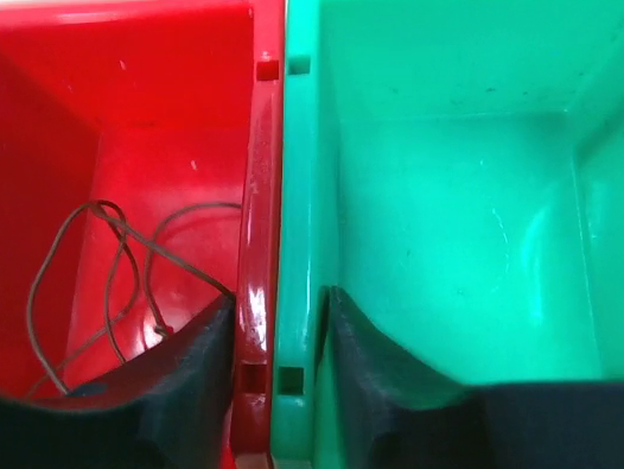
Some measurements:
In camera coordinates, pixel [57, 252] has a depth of 200 mm.
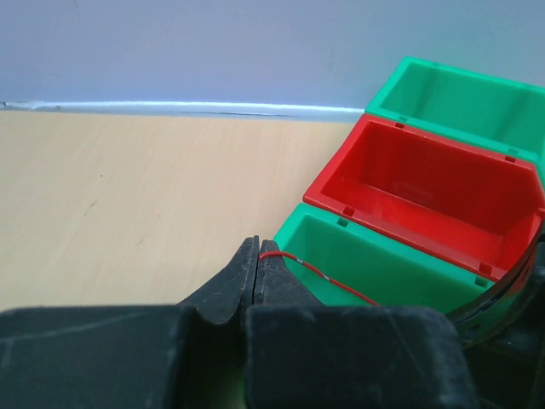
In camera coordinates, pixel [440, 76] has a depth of 350 mm.
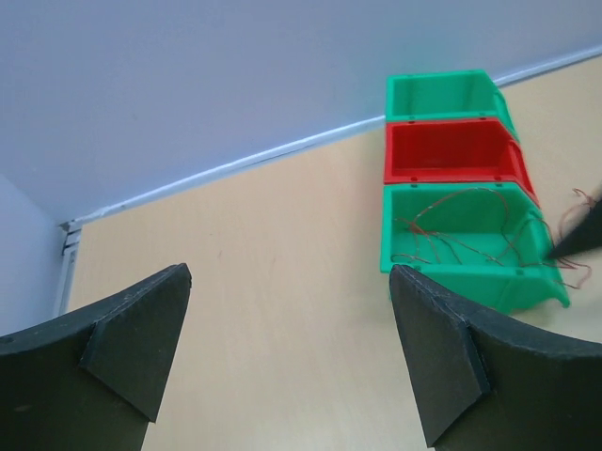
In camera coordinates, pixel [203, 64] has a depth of 503 mm.
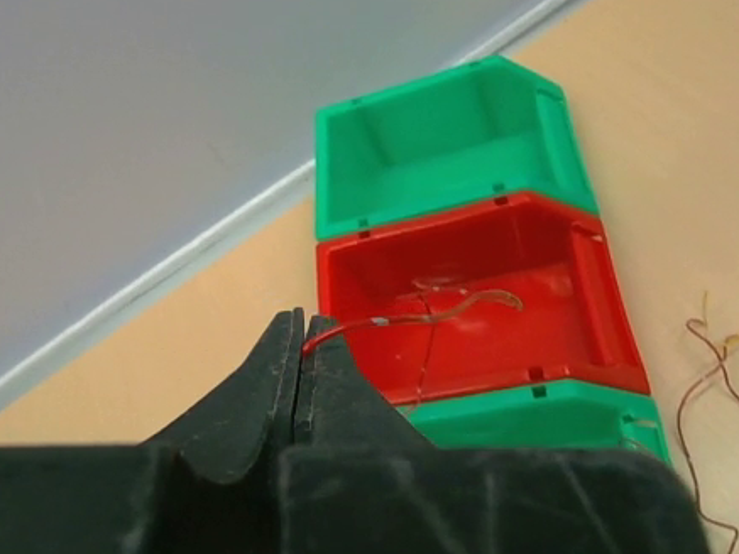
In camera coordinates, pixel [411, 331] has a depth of 466 mm.
